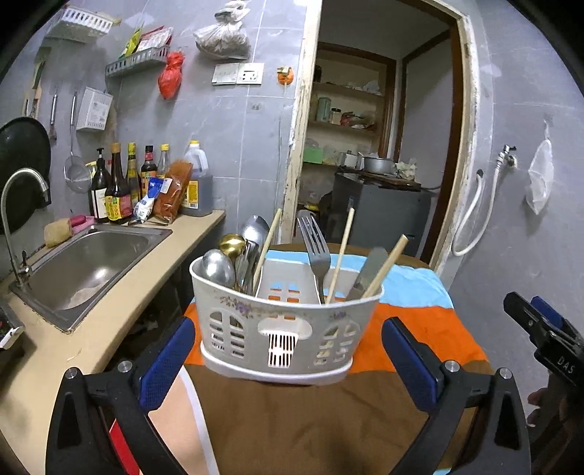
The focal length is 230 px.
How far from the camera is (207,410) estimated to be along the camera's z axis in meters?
0.185

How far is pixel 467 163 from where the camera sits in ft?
2.178

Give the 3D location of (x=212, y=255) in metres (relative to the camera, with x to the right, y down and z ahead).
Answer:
(-0.077, 0.001, 0.221)

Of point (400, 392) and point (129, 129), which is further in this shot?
point (129, 129)

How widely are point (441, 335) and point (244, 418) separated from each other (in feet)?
1.143

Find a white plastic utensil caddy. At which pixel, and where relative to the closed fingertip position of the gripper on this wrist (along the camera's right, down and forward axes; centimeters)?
(285,329), offset (-0.3, 3.0, 5.7)

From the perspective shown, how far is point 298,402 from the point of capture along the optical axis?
211mm

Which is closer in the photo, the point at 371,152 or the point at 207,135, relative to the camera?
the point at 207,135

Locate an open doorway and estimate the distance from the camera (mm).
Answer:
[376, 146], 1811 mm

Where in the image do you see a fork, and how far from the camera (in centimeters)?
(318, 249), 23.5 centimeters

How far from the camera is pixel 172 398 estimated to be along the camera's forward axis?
18.8 centimetres

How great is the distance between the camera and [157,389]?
0.205 feet

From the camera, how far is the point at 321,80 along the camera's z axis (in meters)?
1.589

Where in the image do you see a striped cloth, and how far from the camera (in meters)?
(420,318), 0.359 meters

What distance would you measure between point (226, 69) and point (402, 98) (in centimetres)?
163.7

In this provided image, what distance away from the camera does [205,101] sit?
609 millimetres

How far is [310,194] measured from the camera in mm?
1893

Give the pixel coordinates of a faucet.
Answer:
(2, 210)

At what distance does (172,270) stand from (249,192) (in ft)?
1.423

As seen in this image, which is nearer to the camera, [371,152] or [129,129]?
[129,129]

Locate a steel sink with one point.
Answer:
[88, 263]

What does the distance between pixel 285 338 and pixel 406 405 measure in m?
0.183

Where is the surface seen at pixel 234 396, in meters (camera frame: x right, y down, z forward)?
(-0.060, 0.157, 0.208)
